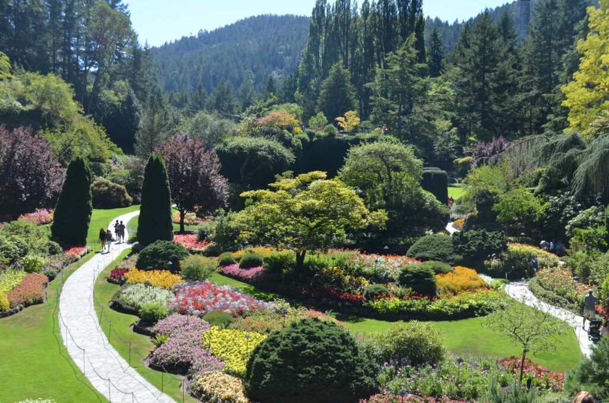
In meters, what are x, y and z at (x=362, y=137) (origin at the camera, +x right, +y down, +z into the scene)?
(5.31, -5.91, 43.44)

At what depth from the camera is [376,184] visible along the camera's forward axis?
99.5 ft

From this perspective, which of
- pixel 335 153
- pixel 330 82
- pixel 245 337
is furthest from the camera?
pixel 330 82

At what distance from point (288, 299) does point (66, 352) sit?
831 centimetres

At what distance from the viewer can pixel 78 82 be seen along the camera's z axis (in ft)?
226

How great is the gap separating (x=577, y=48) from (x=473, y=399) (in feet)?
108

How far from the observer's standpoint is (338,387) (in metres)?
10.2

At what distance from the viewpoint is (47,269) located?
20250 mm

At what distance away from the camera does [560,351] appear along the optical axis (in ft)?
44.8

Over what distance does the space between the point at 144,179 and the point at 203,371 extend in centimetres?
1602

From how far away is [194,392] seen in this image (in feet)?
36.7

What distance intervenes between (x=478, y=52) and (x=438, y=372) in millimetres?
51812

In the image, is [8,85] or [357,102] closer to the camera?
[8,85]

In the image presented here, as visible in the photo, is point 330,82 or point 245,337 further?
point 330,82

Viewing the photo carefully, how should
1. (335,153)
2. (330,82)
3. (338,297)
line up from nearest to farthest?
(338,297)
(335,153)
(330,82)

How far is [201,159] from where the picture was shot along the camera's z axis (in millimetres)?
29812

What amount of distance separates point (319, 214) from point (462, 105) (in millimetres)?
42600

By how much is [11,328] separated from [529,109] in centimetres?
5647

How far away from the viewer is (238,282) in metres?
21.4

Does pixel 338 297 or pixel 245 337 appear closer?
pixel 245 337

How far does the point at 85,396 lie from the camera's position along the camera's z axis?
34.6ft

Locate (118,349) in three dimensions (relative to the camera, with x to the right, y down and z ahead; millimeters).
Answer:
(-5246, 4158, 13344)

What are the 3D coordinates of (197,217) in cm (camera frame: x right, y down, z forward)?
(-789, 120, 3488)
